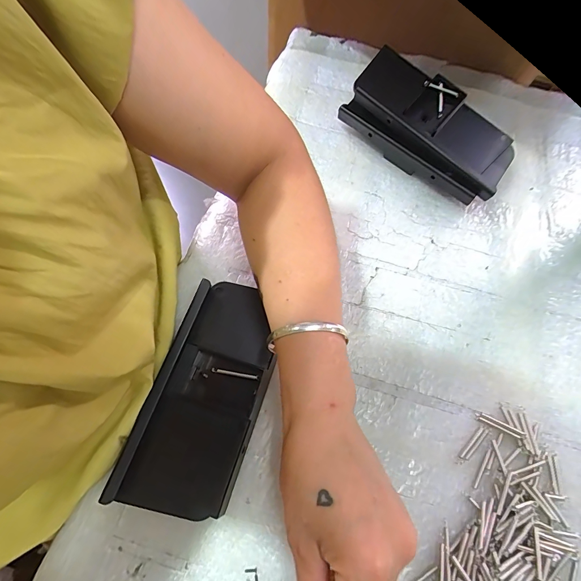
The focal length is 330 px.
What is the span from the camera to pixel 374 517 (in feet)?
0.533

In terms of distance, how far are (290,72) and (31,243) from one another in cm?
37.9

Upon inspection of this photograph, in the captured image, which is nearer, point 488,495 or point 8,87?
point 8,87

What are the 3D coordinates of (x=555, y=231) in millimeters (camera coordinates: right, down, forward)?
(273, -60, 343)

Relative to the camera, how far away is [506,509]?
24.2cm

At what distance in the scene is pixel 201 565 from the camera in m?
0.230

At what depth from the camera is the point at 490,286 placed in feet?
1.042

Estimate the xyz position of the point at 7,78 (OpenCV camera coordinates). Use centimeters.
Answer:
(-10.4, -7.8, 12.2)

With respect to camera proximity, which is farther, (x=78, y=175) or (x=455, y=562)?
(x=455, y=562)

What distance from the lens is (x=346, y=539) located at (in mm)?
157

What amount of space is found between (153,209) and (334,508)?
9.49 inches

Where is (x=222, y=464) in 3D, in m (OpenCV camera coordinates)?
(-0.049, 0.125, 0.240)

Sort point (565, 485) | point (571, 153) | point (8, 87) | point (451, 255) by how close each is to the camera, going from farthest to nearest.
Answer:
point (571, 153)
point (451, 255)
point (565, 485)
point (8, 87)

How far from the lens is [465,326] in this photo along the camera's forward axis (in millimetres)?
300

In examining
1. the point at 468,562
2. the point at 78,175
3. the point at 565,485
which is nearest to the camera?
the point at 78,175

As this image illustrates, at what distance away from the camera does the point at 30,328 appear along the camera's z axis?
0.136 m

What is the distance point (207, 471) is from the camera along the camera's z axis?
0.782 ft

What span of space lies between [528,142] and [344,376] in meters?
0.374

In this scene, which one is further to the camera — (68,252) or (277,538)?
(277,538)

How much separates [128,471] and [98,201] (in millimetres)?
185

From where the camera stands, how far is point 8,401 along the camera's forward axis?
14.4 cm

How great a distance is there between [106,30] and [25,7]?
0.099 feet

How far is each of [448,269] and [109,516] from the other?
13.47 inches
